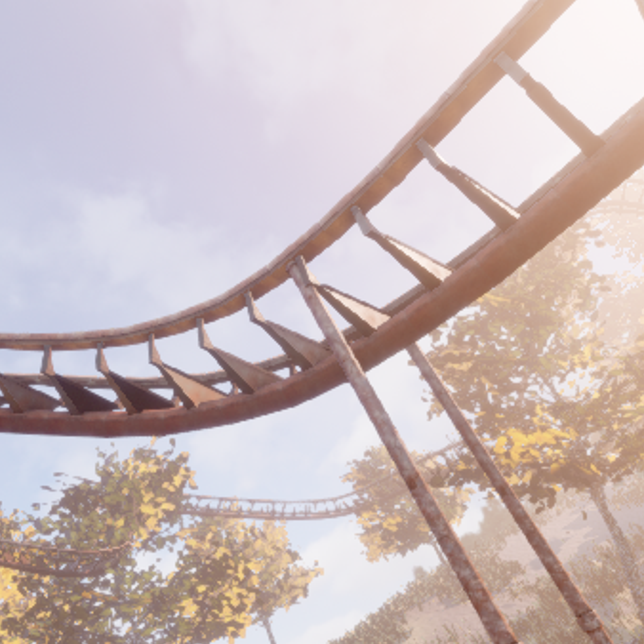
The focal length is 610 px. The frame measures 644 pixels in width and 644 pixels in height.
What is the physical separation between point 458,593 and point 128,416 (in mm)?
44208

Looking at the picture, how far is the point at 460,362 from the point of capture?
1050 inches

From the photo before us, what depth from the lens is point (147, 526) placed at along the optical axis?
35.7 metres

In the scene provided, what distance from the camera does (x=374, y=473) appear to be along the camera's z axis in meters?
49.0

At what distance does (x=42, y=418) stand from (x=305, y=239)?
4.66 m

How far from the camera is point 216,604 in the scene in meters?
32.3

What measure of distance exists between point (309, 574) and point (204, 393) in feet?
151

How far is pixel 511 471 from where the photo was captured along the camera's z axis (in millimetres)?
27066

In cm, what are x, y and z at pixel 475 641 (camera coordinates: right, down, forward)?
(811, 1749, 3416)

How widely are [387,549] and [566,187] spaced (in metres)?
47.6

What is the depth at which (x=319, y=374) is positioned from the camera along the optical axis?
7055mm

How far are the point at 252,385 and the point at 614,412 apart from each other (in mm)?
20339

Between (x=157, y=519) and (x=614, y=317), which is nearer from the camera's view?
(x=157, y=519)

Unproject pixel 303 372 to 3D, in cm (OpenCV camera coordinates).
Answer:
(-26, 61, 720)

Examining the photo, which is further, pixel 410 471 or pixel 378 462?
pixel 378 462

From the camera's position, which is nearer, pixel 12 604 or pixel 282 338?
pixel 282 338

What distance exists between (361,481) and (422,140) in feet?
157

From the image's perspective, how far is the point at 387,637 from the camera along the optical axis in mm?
42792

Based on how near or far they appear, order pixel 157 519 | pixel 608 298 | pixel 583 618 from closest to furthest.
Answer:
pixel 583 618 < pixel 157 519 < pixel 608 298

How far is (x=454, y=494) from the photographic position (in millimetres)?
47420

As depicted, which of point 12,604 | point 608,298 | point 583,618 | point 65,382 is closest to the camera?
point 583,618

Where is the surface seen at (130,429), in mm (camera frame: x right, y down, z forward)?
(-2604, 1456, 7878)

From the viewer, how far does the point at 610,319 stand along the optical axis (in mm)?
67318
